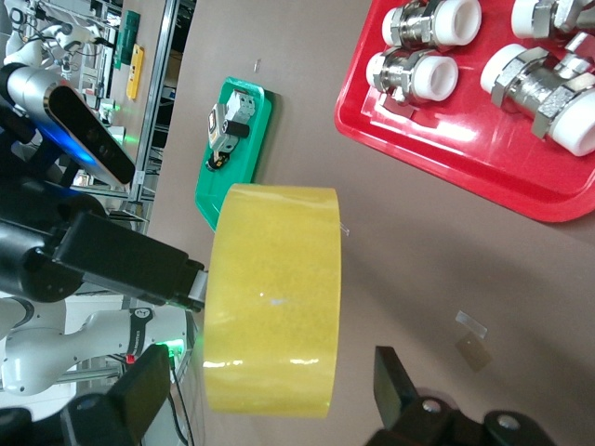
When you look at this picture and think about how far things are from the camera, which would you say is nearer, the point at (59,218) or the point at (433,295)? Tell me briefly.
Looks like the point at (59,218).
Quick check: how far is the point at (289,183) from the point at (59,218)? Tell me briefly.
That's roughly 0.415 m.
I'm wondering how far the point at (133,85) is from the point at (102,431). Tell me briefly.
About 2.585 m.
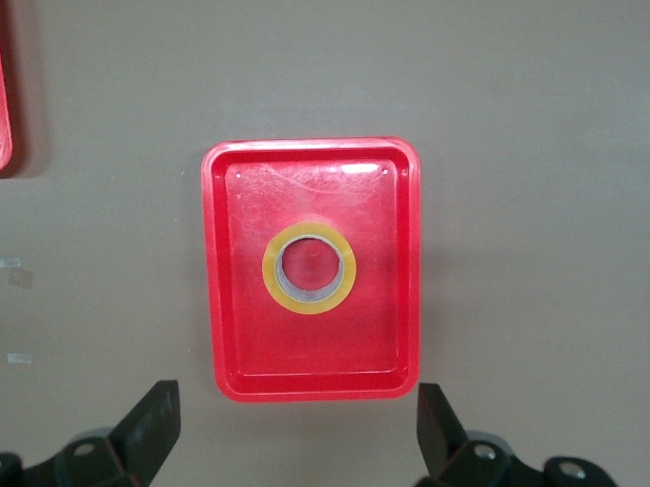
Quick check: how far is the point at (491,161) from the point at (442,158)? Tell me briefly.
That's roughly 0.062 m.
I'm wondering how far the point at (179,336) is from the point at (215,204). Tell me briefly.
About 0.190 m.
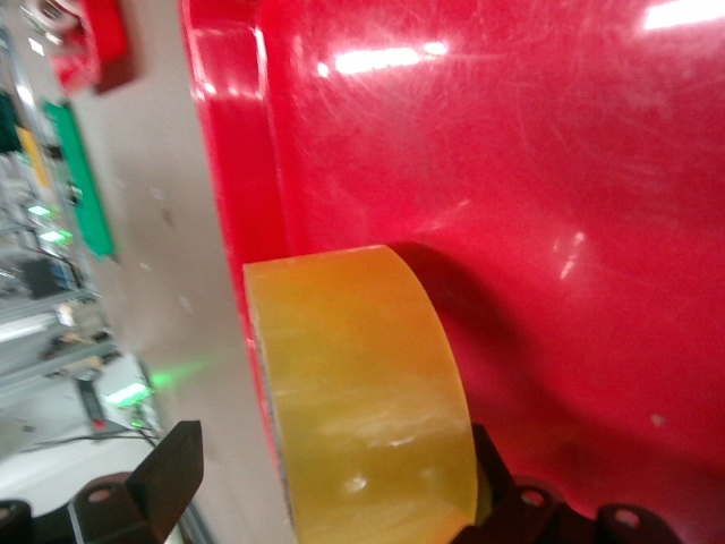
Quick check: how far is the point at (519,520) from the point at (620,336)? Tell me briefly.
That's roughly 0.052 m.
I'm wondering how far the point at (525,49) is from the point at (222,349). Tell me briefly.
About 0.401 m.
